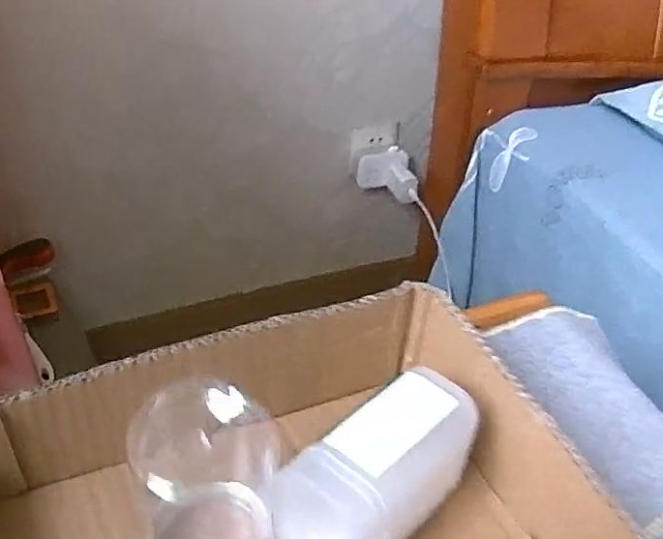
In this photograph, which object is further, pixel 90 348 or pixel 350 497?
pixel 90 348

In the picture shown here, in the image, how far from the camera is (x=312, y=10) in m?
0.988

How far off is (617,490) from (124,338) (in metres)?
0.909

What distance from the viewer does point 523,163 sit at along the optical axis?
900 millimetres

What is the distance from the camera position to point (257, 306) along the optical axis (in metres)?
1.215

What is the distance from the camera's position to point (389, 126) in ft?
3.806

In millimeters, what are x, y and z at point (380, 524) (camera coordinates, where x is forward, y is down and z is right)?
(260, 95, 21)

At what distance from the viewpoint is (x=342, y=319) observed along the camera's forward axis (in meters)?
0.341

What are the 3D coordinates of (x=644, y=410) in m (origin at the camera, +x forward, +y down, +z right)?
(0.398, 0.075, 0.190)

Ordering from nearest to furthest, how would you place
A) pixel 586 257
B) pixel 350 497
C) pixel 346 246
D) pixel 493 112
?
pixel 350 497 < pixel 586 257 < pixel 493 112 < pixel 346 246

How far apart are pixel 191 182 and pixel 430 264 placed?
39.3 centimetres

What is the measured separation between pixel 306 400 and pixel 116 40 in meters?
0.684

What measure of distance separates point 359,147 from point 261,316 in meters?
0.330

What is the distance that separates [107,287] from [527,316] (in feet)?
2.538

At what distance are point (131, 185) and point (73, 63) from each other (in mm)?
205

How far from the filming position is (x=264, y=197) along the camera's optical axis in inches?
44.33

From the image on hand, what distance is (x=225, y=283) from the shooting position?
117.6 centimetres

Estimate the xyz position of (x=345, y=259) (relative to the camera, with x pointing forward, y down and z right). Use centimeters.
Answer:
(127.0, -1.7, 2.4)

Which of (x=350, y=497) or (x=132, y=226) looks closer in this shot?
(x=350, y=497)

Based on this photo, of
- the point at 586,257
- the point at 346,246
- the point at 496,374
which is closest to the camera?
the point at 496,374

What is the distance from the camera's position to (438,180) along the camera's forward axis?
1084 mm

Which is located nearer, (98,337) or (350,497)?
(350,497)

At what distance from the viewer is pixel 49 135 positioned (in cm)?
89.9
